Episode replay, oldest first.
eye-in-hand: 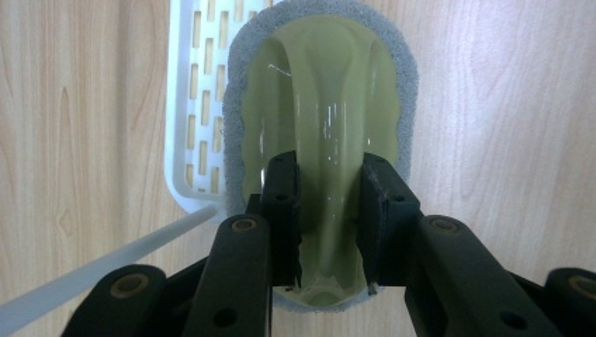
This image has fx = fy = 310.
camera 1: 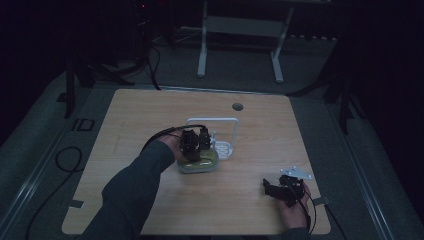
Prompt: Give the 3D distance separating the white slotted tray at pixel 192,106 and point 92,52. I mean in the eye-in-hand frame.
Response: 9.0 centimeters

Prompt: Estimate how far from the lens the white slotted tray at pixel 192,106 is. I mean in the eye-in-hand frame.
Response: 19.4 centimeters

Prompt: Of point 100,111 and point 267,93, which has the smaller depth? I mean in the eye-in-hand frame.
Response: Point 267,93

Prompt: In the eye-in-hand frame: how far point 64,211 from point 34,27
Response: 13.6 centimeters

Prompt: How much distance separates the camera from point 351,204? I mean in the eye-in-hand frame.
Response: 9.7 centimeters

